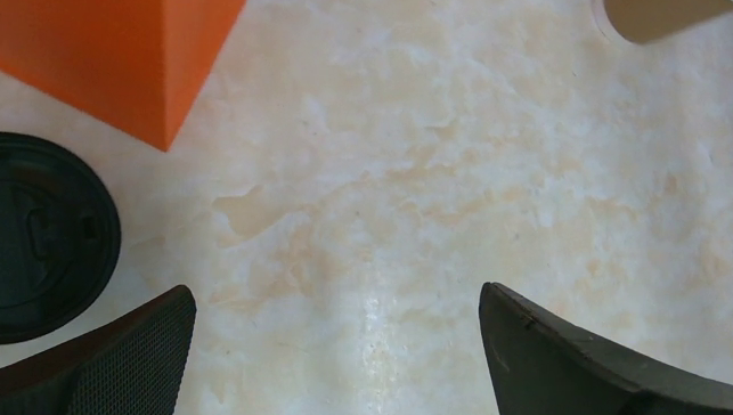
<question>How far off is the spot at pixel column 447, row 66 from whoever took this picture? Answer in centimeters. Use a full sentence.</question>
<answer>The estimated depth of the spot at pixel column 447, row 66 from the camera is 35.9cm.</answer>
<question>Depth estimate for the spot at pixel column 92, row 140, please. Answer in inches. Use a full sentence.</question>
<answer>From where the picture was taken, the spot at pixel column 92, row 140 is about 10.4in away.</answer>
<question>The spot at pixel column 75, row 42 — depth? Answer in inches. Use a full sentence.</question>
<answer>From the lens, the spot at pixel column 75, row 42 is about 7.1in away.</answer>
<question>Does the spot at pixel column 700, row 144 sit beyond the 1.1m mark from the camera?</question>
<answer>no</answer>
